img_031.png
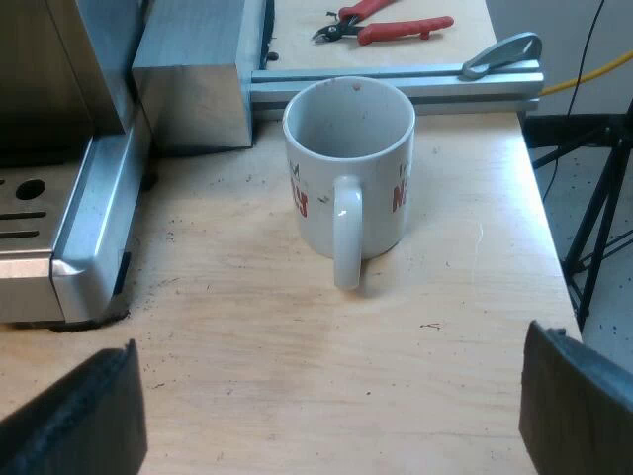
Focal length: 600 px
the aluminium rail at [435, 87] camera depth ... 19.6 inches
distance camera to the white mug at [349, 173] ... 14.1 inches
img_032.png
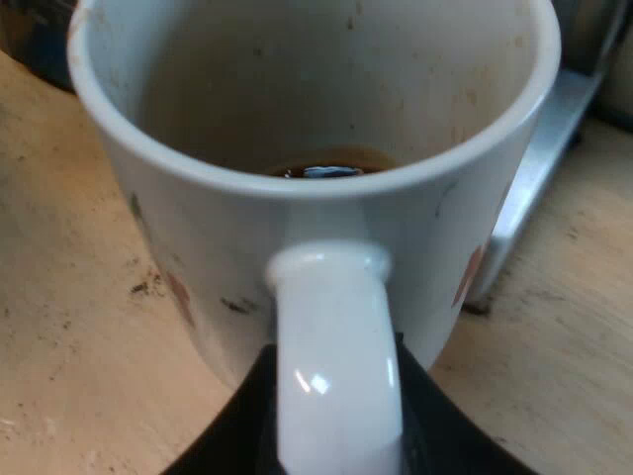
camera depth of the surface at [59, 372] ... 11.5 inches
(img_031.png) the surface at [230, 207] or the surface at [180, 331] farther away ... the surface at [230, 207]
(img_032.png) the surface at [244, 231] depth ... 3.7 inches
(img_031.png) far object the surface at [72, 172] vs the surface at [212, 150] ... the surface at [212, 150]
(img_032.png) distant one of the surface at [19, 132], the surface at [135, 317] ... the surface at [19, 132]
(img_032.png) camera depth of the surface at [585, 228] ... 13.2 inches
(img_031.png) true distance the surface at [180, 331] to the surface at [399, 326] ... 5.6 inches
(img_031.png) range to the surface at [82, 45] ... 15.5 inches
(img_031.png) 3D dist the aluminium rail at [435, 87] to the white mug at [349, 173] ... 7.2 inches
